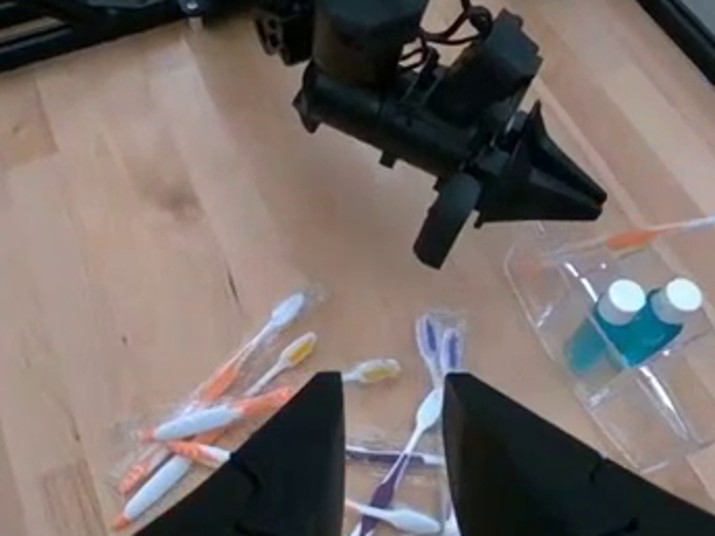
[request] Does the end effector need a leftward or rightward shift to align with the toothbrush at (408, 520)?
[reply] The toothbrush at (408, 520)? right.
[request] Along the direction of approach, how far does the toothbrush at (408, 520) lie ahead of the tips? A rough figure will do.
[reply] Approximately 0.25 m.
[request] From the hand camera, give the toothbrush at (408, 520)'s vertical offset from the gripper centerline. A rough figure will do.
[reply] Nudge it 0.23 m down.
